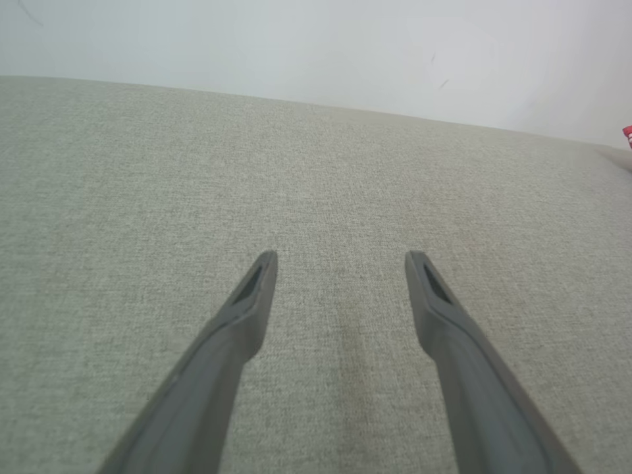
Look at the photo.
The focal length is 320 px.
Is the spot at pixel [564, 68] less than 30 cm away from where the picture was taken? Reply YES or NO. NO
